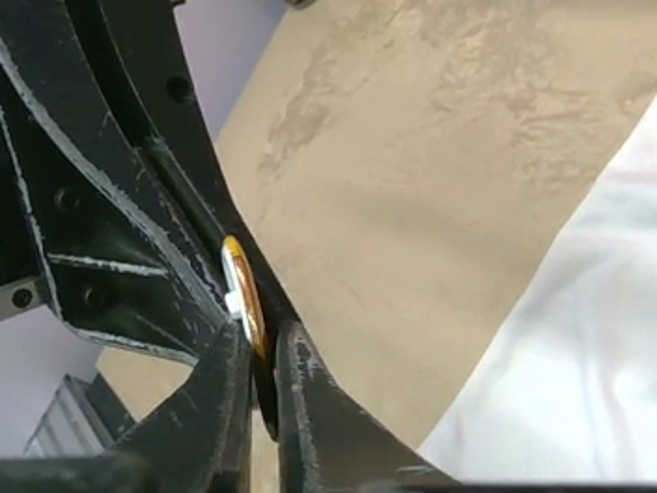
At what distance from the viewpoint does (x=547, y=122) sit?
1.428 feet

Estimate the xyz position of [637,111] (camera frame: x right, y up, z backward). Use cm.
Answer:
(15.9, 7.0, -39.1)

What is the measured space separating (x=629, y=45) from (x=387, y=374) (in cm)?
22.9

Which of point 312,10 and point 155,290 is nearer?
point 155,290

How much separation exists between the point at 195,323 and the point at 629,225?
25.7 centimetres

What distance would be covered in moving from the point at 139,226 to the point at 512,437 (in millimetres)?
245

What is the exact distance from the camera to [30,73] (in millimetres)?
176

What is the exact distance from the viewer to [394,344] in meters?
0.445

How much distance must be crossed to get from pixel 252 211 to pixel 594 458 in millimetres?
387

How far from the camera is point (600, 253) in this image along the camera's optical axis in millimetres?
366

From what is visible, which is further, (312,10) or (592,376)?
(312,10)

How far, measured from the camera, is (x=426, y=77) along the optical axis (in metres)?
0.542

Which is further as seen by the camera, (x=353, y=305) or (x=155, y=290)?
(x=353, y=305)

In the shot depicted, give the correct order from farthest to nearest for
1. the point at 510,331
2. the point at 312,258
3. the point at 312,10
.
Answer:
the point at 312,10 → the point at 312,258 → the point at 510,331

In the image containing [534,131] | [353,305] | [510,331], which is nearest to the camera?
[510,331]

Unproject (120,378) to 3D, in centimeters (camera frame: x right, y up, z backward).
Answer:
(-20.1, -12.7, -69.6)

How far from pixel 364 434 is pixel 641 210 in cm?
30.9

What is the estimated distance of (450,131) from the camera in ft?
1.623

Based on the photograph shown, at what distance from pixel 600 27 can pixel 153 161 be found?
340 millimetres

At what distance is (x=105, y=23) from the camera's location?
0.188 meters

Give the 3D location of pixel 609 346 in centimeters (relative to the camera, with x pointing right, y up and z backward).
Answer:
(12.7, -4.5, -34.1)

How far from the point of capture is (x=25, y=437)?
2.515 feet

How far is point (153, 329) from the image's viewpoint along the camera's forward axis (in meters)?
0.193
